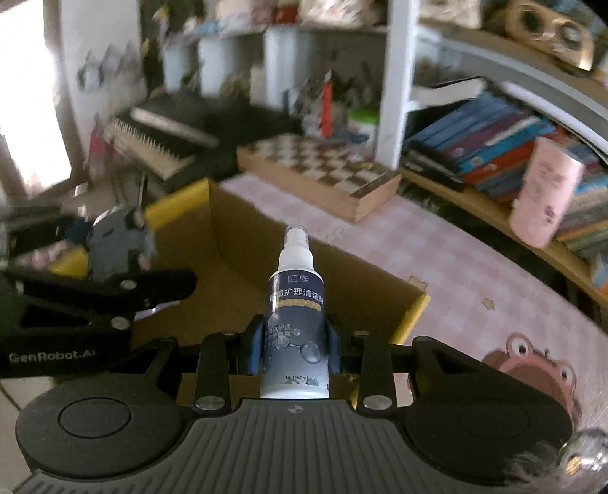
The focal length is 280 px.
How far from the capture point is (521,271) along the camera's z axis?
1.185 feet

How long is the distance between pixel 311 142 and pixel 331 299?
0.41 metres

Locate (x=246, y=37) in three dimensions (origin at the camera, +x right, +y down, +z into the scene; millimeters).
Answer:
(-215, -817, 873)

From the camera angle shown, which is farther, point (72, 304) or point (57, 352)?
point (72, 304)

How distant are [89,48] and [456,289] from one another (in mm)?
2642

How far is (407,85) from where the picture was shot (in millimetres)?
391

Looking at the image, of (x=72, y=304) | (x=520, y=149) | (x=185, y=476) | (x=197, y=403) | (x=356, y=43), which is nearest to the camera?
(x=185, y=476)

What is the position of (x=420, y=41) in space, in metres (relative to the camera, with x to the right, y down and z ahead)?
(0.225, -0.390, 0.403)

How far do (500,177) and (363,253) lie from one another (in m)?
0.31

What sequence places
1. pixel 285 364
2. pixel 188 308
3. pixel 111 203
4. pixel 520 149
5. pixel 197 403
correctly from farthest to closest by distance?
pixel 111 203
pixel 520 149
pixel 188 308
pixel 285 364
pixel 197 403

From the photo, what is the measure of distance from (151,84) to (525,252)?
2.54 meters

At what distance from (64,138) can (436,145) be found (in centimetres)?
256.9

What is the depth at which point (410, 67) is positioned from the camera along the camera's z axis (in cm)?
37.4

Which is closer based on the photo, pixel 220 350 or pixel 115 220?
pixel 220 350

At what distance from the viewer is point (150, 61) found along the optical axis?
164.6 centimetres

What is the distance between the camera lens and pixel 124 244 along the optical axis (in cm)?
12.8

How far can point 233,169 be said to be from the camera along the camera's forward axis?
550mm

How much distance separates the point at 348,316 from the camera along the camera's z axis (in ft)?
0.76

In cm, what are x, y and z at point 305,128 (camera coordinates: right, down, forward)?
(0.7, -30.2, 68.1)

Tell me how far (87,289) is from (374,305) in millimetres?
182

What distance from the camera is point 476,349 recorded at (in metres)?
0.26

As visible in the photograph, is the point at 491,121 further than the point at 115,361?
Yes

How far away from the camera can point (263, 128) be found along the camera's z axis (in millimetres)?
600
